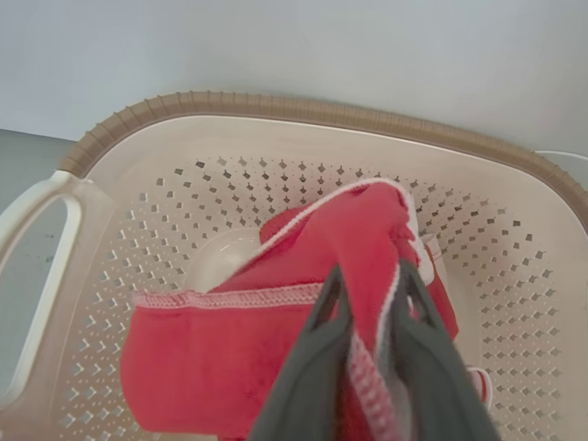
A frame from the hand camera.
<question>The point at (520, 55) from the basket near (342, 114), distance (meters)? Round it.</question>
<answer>roughly 0.11 m</answer>
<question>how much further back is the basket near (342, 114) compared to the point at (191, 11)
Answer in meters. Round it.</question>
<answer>roughly 0.05 m</answer>
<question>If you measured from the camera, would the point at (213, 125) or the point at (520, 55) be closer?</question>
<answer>the point at (520, 55)</answer>
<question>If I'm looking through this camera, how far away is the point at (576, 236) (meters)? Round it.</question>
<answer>roughly 0.19 m</answer>
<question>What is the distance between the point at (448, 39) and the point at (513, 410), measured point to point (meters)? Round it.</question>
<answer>roughly 0.21 m</answer>
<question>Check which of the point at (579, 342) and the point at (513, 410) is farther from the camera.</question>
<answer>the point at (513, 410)</answer>
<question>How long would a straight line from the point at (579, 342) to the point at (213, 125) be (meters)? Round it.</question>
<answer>roughly 0.24 m</answer>
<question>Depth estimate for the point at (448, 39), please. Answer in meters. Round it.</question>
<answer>roughly 0.17 m</answer>
